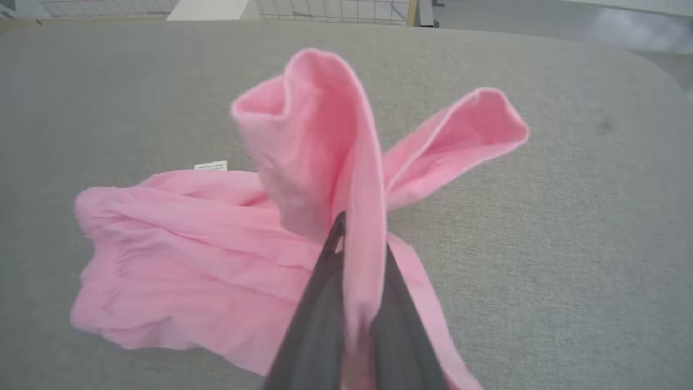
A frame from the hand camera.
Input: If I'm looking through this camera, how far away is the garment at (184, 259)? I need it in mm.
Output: 178
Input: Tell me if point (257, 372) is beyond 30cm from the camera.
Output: nope
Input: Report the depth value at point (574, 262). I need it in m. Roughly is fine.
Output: 0.20
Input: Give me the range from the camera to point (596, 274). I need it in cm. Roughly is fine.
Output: 20
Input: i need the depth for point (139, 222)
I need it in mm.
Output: 178
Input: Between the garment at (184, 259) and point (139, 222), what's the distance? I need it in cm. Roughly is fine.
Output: 4
